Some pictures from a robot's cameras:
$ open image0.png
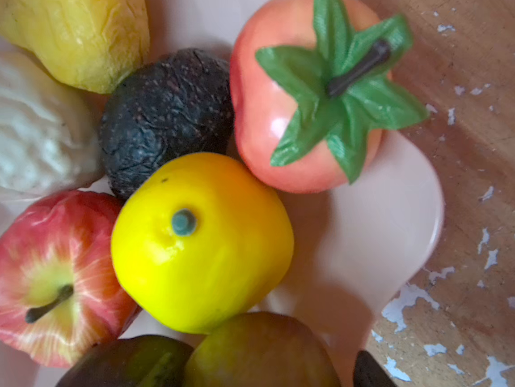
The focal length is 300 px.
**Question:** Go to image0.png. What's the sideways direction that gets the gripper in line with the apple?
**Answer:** Left

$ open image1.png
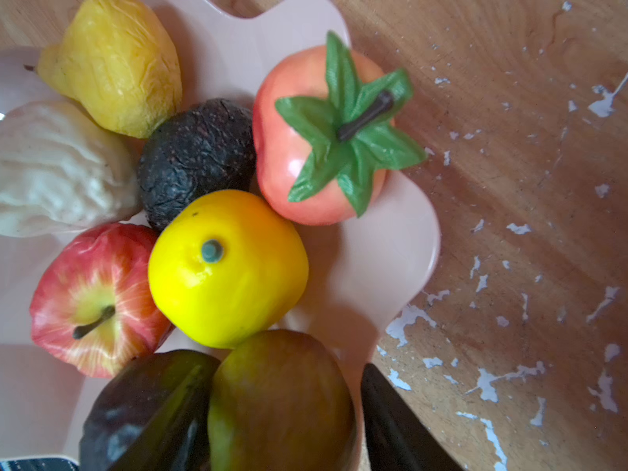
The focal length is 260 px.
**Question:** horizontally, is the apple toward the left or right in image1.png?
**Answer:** Left

